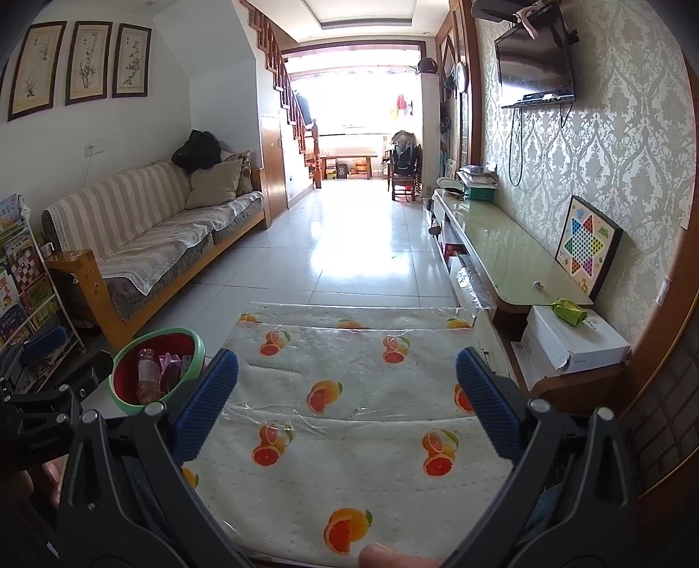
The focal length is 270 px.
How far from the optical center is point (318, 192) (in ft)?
12.403

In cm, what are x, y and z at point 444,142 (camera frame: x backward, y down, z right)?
(-280.5, -157.7, 116.8)

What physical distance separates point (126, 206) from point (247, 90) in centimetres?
151.0

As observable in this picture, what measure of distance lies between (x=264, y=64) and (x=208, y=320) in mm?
2420

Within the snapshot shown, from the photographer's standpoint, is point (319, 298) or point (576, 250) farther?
point (319, 298)

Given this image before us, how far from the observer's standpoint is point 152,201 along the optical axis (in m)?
1.550

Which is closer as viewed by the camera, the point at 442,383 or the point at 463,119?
the point at 442,383

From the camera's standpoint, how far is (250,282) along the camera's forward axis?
5.273 feet

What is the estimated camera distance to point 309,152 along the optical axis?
12.290 ft

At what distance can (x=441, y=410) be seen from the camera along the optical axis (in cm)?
37.0

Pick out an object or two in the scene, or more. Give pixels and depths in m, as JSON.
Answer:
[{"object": "green packet", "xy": [568, 311], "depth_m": 0.558}, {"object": "bottle", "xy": [147, 376], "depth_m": 0.420}, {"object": "fruit-print tablecloth", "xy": [350, 420], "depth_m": 0.369}, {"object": "white box", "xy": [572, 345], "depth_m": 0.468}]

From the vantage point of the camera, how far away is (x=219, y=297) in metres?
1.466

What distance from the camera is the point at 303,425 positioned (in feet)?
1.183

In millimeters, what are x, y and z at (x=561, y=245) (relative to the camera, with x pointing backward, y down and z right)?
(-833, -117, 869)

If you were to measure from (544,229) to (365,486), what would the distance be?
50.37 inches

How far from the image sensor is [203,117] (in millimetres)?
2085

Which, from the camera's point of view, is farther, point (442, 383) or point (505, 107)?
point (505, 107)

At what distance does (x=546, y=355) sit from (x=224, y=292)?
1602 mm
